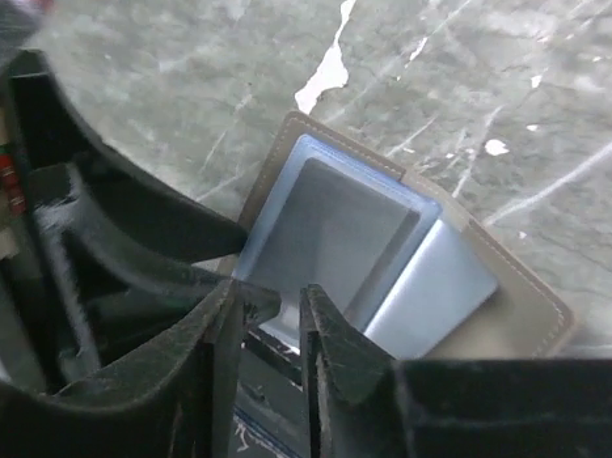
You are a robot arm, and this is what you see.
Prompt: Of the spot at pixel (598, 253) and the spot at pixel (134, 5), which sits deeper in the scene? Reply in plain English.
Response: Between the spot at pixel (598, 253) and the spot at pixel (134, 5), the one lying at greater depth is the spot at pixel (134, 5).

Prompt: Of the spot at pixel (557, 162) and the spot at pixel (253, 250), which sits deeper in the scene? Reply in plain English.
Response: Between the spot at pixel (557, 162) and the spot at pixel (253, 250), the one lying at greater depth is the spot at pixel (253, 250).

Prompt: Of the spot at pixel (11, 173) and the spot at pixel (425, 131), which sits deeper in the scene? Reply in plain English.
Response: Between the spot at pixel (11, 173) and the spot at pixel (425, 131), the one lying at greater depth is the spot at pixel (425, 131).

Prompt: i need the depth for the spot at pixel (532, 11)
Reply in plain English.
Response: In this image, the depth of the spot at pixel (532, 11) is roughly 19.8 centimetres.

